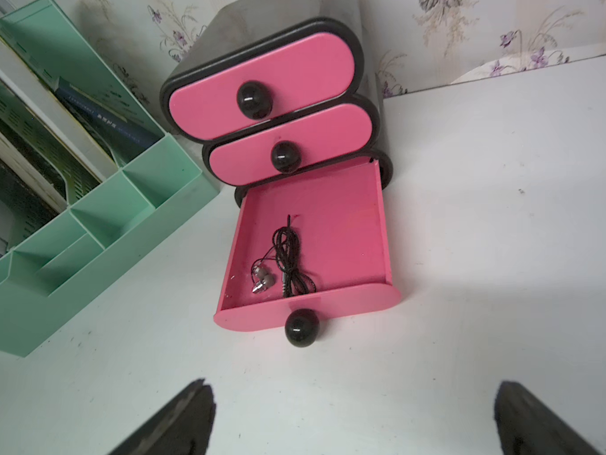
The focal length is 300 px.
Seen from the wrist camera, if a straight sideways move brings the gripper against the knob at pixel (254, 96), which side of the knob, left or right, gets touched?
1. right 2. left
1
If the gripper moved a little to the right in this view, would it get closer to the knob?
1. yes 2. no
2
